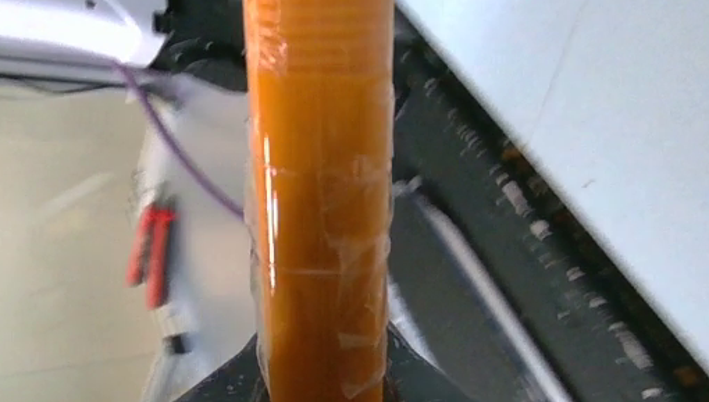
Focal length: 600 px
What's the camera depth reading for point 70,296 in centimeters? No need to be exact. Say it as you would aloud. One hundred forty centimetres.
Which is the more distant of point 53,188 and point 298,380? Point 53,188.
Kindly provide the distance between point 382,185 and point 36,296. (in centimeters) No need to be exact. Say it as you would aloud. One hundred fifty-one centimetres.
How far does the camera sit from point 21,230 in centimeters? No need to be exact. Say it as you would aloud. One hundred twenty-seven centimetres.
If I drew a straight line from point 667,206 to point 21,230, how long would it be in centimeters? No need to be exact. Say it as you would aloud. One hundred thirty-two centimetres.
